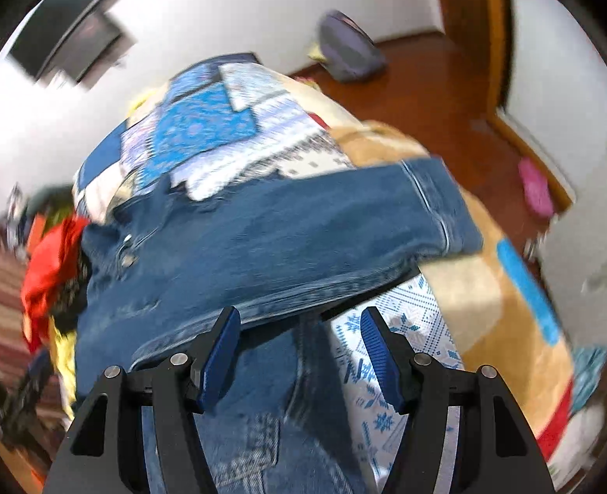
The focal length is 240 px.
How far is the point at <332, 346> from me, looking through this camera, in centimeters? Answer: 14.9 cm.
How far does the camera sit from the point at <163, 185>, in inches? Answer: 11.6 in.
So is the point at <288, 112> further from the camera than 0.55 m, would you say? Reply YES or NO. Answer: NO.
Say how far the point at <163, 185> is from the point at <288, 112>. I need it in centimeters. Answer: 24.0 cm.
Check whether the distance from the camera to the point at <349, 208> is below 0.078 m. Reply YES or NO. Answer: NO.
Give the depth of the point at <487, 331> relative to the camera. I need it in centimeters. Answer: 12.3 cm.
